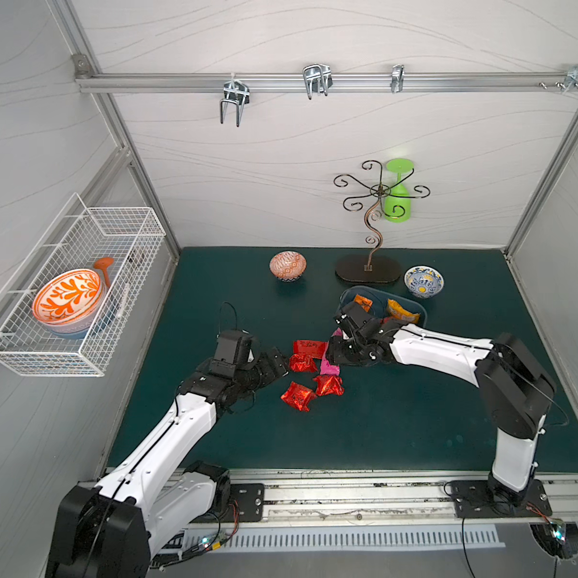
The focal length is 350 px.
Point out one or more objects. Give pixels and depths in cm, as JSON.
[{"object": "orange spoon in basket", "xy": [105, 262], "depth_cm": 76.0}, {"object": "copper mug tree stand", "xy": [367, 269], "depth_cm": 117.1}, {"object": "orange and blue patterned bowl", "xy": [287, 265], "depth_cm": 117.7}, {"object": "white vent strip", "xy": [234, 538], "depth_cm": 71.6}, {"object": "blue yellow patterned small bowl", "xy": [426, 282], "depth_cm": 113.5}, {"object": "aluminium base rail", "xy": [354, 495], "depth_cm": 76.2}]
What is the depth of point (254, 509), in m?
0.742
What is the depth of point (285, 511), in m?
0.745
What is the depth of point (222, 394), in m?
0.591
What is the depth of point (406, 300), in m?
1.036
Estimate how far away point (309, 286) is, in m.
1.197
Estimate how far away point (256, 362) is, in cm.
76.0
